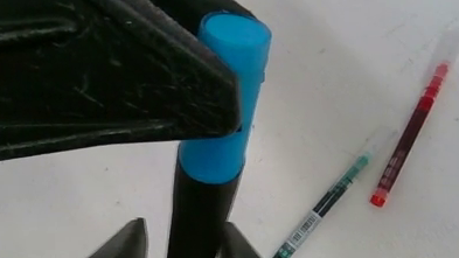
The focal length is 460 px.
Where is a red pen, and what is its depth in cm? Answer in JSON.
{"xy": [452, 41], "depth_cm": 33.2}
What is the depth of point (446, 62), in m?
0.327
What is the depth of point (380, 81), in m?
0.344
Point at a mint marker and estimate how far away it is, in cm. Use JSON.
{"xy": [380, 139], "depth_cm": 33.1}
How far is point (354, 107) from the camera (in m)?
0.346
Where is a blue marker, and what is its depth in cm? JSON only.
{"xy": [211, 162], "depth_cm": 10.3}
